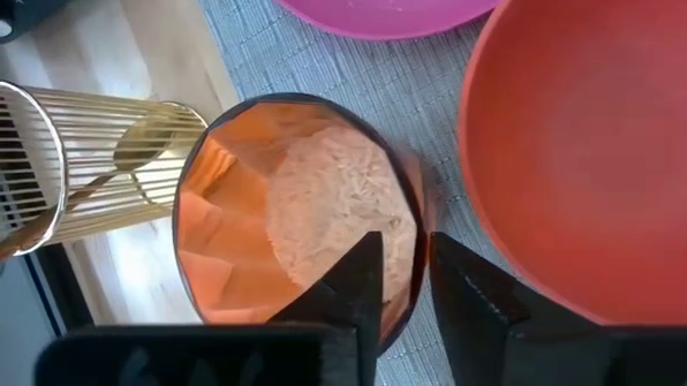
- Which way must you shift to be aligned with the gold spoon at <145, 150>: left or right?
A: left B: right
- A
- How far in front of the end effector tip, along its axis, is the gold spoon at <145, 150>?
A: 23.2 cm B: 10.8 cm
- B
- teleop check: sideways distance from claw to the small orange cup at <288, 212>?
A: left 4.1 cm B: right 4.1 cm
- A
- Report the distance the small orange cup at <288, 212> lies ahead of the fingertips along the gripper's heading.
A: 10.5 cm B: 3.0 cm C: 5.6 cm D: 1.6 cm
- B
